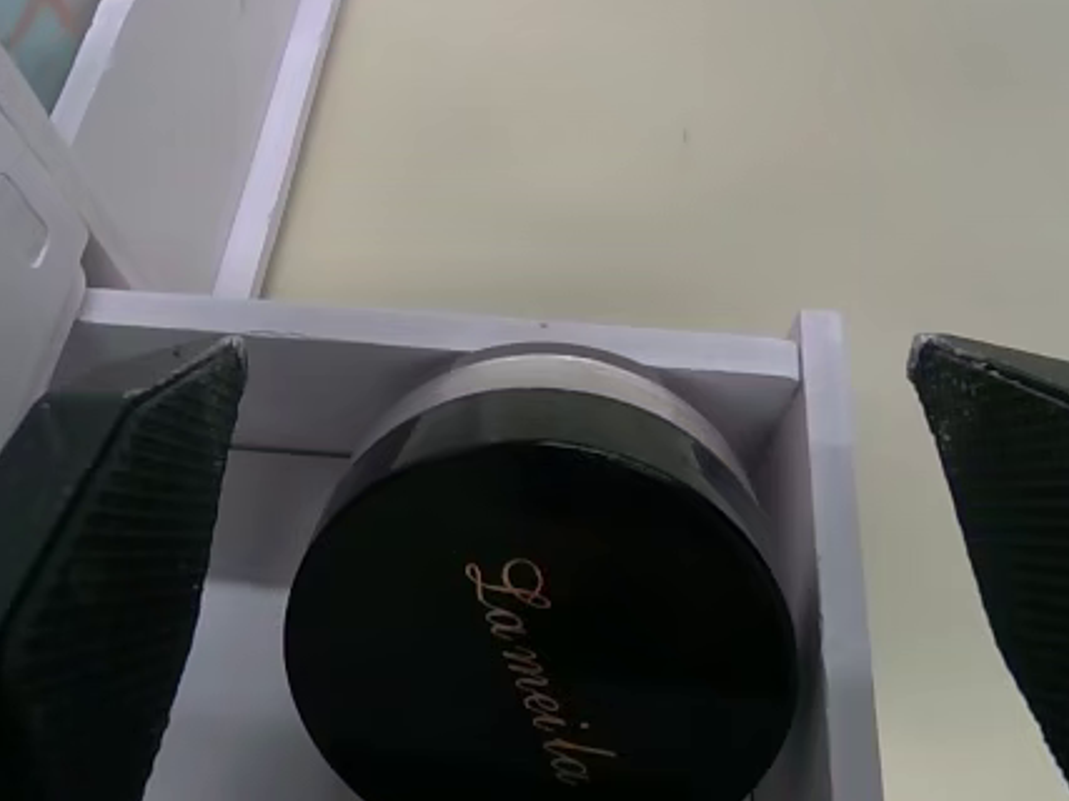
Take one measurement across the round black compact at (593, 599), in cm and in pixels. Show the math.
Actual span ≈ 4.7 cm
Opposite edges: (292, 687), (758, 551)
Apparent span = √((758 - 292)² + (687 - 551)²) = 485 px
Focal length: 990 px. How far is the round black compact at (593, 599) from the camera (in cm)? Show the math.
Distance from the camera = focal length × actual span / apparent span = 990 × 4.7 / 485 = 9.6 cm
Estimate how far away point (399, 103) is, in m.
0.216
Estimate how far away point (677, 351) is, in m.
0.114
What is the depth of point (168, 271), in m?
0.153
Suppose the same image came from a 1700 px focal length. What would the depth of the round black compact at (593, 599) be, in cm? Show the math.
Distance from the camera = focal length × actual span / apparent span = 1700 × 4.7 / 485 = 16.5 cm
